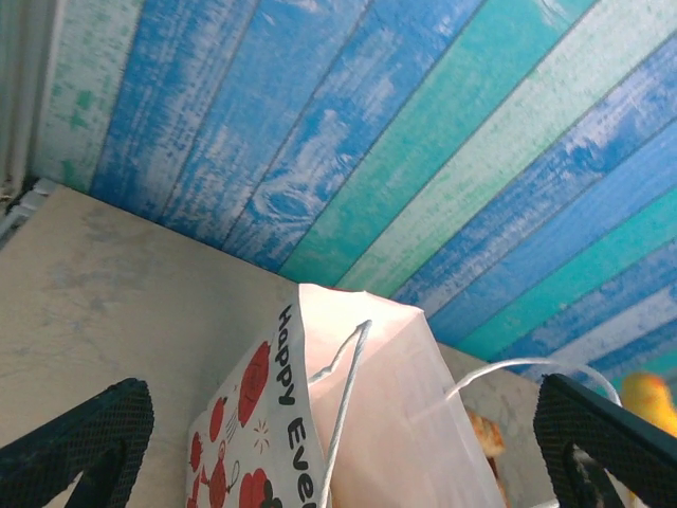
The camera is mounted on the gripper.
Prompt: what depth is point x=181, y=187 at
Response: 55.3 cm

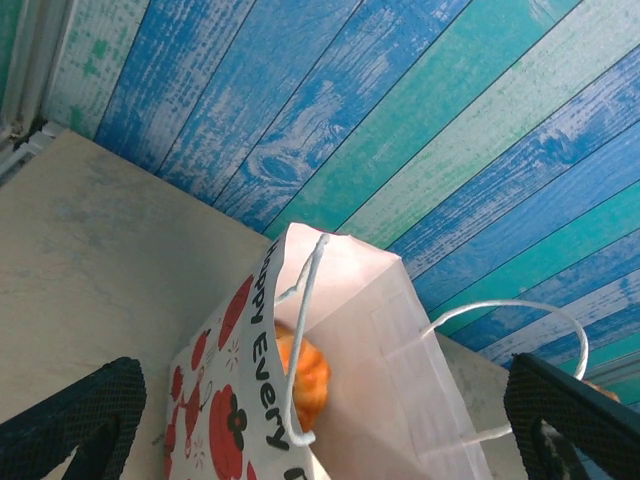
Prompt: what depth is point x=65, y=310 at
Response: 39.4 cm

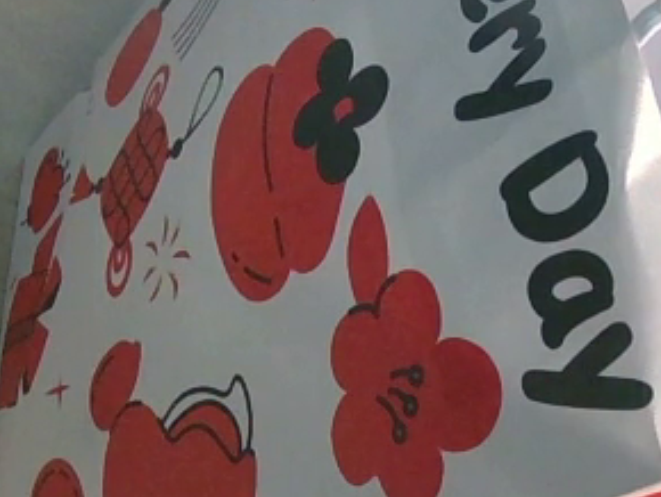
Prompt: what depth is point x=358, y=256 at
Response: 16.3 cm

